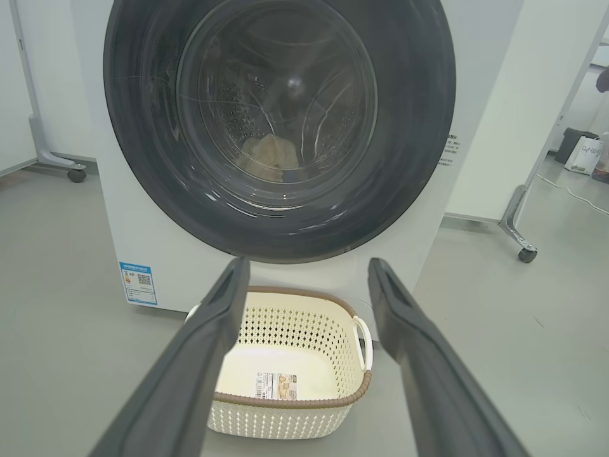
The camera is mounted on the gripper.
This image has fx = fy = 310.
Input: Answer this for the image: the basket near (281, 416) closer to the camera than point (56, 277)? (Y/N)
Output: Y
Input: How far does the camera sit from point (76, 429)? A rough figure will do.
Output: 454 mm
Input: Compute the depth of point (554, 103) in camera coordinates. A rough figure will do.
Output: 990 mm
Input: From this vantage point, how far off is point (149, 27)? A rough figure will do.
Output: 367 mm
